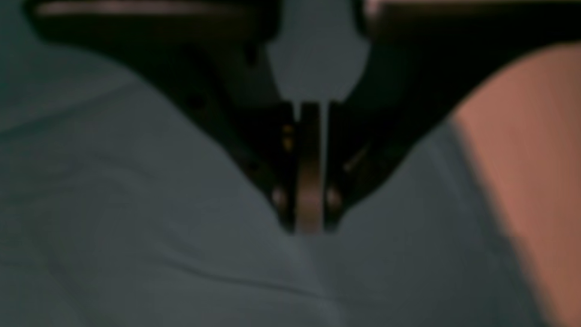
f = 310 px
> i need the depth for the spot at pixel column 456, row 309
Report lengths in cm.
25.3 cm
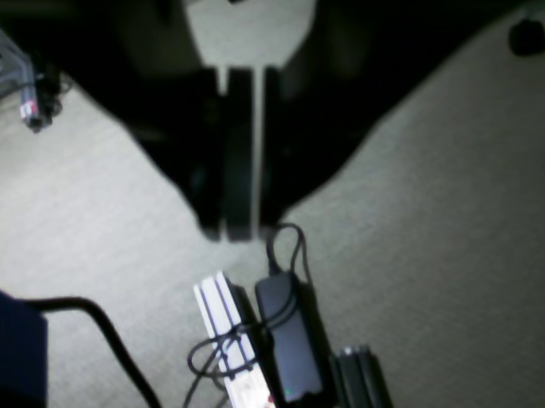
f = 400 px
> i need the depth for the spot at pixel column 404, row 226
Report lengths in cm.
77.6 cm
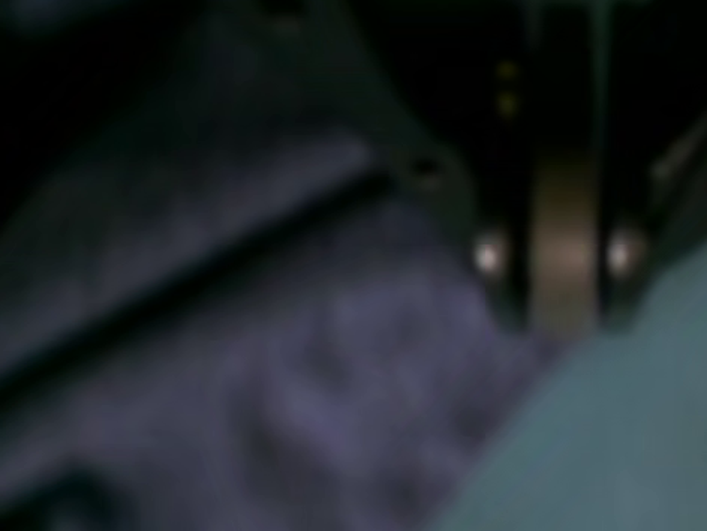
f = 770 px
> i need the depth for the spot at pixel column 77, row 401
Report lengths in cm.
16.9 cm
